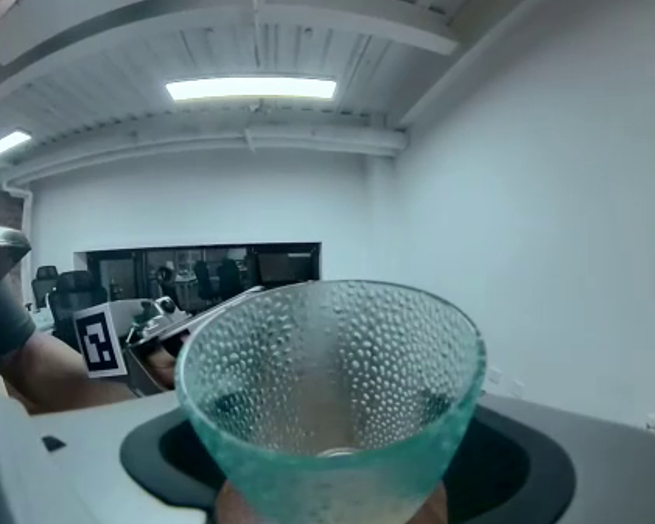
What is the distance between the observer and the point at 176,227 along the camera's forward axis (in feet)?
8.66

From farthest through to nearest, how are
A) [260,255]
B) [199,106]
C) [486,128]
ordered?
[260,255] → [199,106] → [486,128]

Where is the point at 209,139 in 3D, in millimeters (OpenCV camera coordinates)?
(-1171, -1217, 2055)

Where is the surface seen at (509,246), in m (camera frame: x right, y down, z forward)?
(1.074, -0.099, 1.175)

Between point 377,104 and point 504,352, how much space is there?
2.71m

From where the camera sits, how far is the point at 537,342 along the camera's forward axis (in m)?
0.98

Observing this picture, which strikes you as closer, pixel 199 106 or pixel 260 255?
pixel 199 106

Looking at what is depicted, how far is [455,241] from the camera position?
166.8 centimetres

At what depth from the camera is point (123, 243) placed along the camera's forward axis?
2.51m

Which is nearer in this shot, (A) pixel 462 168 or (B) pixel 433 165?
(A) pixel 462 168

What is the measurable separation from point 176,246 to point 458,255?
3054mm

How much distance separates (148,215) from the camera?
2.56 metres

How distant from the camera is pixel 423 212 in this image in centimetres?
205.1

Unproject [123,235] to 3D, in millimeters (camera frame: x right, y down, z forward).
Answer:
(-2636, -357, 2506)

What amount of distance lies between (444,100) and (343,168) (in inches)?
60.53

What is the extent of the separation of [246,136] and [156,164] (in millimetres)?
1520

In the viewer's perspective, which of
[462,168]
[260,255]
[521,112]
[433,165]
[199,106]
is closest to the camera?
[521,112]

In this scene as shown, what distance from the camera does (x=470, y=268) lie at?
5.001 feet

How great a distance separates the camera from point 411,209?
7.424ft

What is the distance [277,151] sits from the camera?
2775 millimetres

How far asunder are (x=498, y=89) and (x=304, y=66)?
1581mm

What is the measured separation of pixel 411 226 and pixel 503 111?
135.1 centimetres
